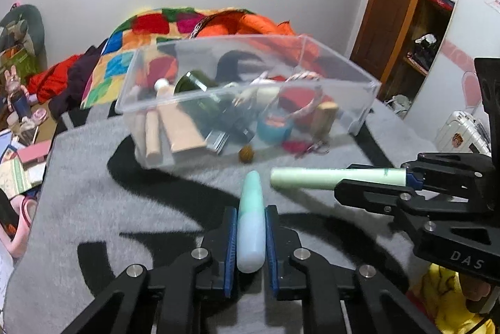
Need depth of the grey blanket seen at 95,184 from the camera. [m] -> Approximately 0.159 metres.
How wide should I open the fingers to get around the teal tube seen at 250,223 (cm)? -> Maybe 1.5 centimetres.
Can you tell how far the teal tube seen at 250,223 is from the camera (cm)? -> Roughly 10.4 centimetres.
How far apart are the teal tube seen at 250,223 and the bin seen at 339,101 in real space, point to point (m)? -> Somewhere around 0.160 metres.
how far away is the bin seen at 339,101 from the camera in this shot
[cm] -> 20.0 centimetres.
